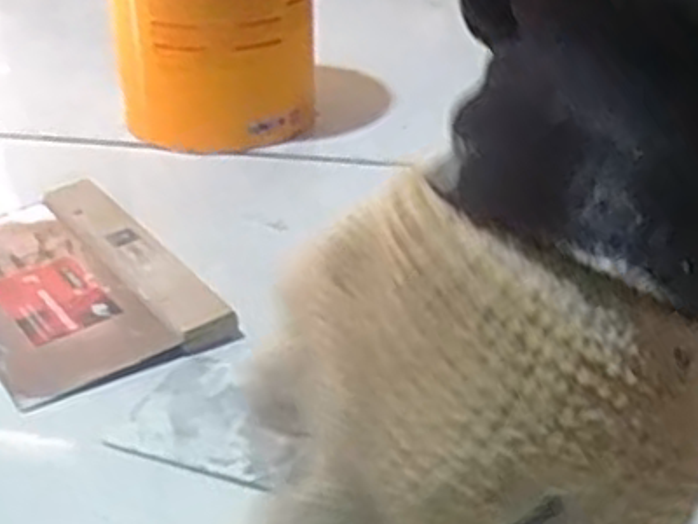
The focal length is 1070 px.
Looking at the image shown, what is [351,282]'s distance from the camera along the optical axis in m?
0.256

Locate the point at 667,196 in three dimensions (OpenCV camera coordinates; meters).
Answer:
(0.064, -0.013, 0.213)

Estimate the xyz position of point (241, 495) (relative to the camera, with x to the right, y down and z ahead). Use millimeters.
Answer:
(-45, 100, 461)

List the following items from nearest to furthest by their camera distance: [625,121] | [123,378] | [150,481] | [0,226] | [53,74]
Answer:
1. [625,121]
2. [150,481]
3. [123,378]
4. [0,226]
5. [53,74]

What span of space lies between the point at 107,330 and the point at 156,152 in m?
0.247

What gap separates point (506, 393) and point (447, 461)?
0.065 ft

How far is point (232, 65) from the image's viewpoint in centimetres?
75.7

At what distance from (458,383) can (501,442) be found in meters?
0.015

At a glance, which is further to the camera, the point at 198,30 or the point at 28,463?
the point at 198,30

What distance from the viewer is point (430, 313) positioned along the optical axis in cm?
22.9

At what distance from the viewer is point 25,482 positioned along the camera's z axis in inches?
18.51

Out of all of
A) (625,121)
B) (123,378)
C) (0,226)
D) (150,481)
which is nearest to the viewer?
(625,121)

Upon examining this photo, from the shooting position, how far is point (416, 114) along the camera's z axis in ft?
2.685

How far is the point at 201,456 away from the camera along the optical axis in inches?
19.16

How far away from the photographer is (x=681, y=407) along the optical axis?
22.2 centimetres

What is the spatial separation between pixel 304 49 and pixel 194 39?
80 millimetres

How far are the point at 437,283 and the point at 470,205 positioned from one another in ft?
0.064

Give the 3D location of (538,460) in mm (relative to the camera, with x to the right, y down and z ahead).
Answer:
(40, 41, 223)

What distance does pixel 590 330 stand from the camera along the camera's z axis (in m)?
0.217

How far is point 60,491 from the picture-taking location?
46.5cm

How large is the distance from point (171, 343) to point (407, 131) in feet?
1.029

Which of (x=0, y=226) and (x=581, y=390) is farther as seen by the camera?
(x=0, y=226)

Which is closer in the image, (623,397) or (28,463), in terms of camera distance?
(623,397)
